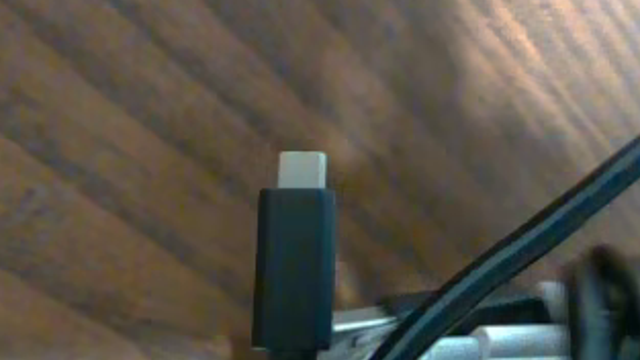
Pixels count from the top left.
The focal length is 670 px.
- What's the distance between the black plug at x=291, y=266 and the surface at x=7, y=330?
(1) 0.007 metres
(2) 0.013 metres
(3) 0.042 metres
(4) 0.023 metres
- (3)
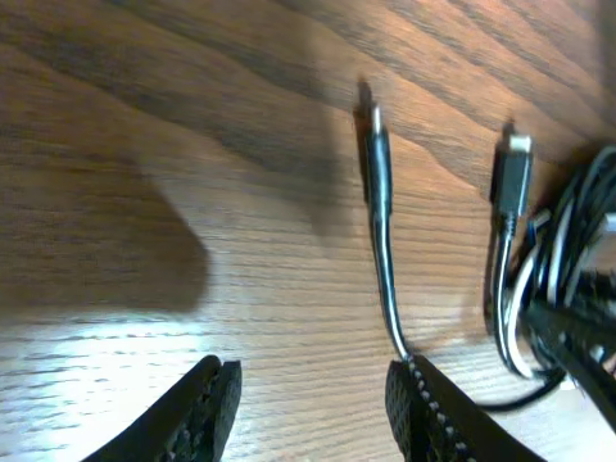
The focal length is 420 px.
- What's the distance between the surface at x=60, y=80 and the table at x=69, y=167?
(1) 0.033 metres
(2) 0.017 metres
- (2)
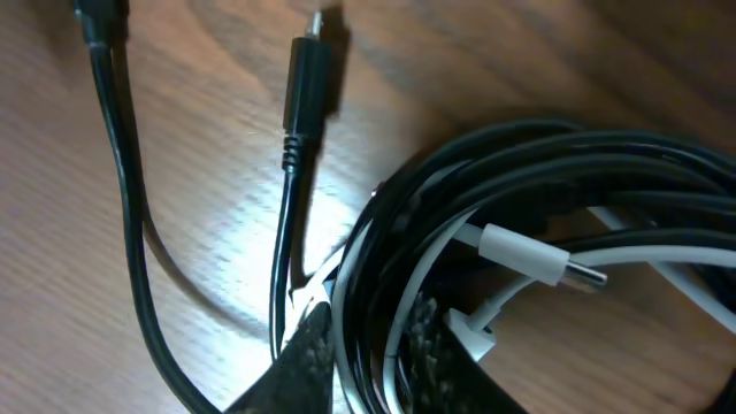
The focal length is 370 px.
- What's the distance between the surface at x=62, y=143 and the surface at x=676, y=225?
(1) 0.102 metres
(2) 0.405 metres
(3) 0.161 metres
(4) 0.256 metres
- (3)
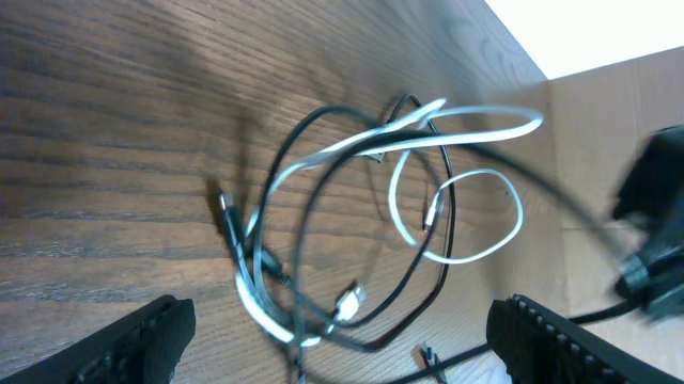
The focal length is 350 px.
- What's the distance between the surface at x=576, y=140 and the surface at x=560, y=192?
(1) 0.094 metres
(2) 0.142 metres
- (2)
